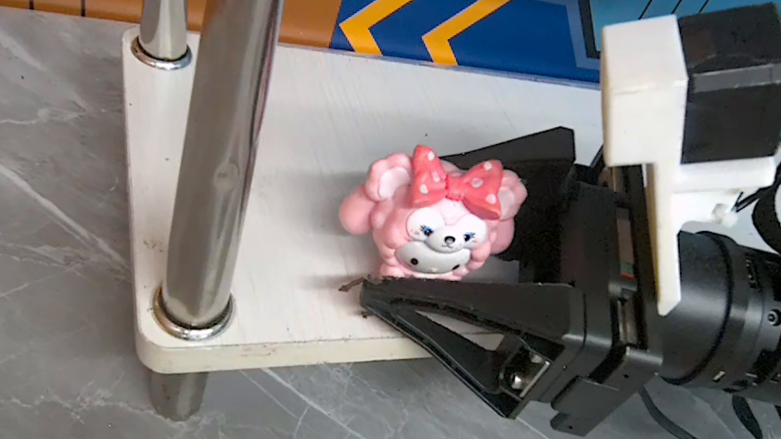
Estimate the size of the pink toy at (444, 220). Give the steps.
True span ≈ 6.7 cm
Edge pixels: (346, 199), (512, 236)
Span in pixels = sqrt((512 - 346)^2 + (236 - 199)^2) = 170 px
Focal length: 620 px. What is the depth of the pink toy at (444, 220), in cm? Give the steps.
Distance from the camera = focal length * true span / span in pixels = 620 * 6.7 / 170 = 24.4 cm
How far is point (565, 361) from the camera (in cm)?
21.5
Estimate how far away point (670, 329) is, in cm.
22.9
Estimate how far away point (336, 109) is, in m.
0.350
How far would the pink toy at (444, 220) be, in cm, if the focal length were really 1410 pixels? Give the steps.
Distance from the camera = focal length * true span / span in pixels = 1410 * 6.7 / 170 = 55.6 cm
